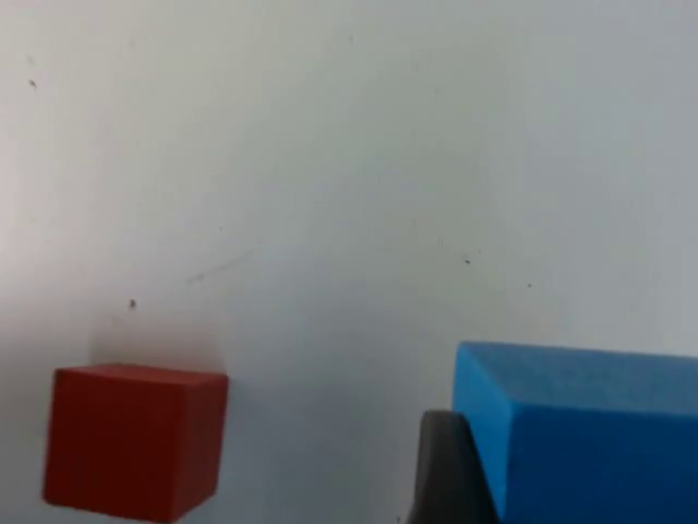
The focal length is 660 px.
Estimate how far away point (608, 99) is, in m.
0.264
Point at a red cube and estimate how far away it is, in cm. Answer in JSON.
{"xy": [136, 430], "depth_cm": 23.6}
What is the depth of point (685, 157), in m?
0.260
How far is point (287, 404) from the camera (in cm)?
27.9
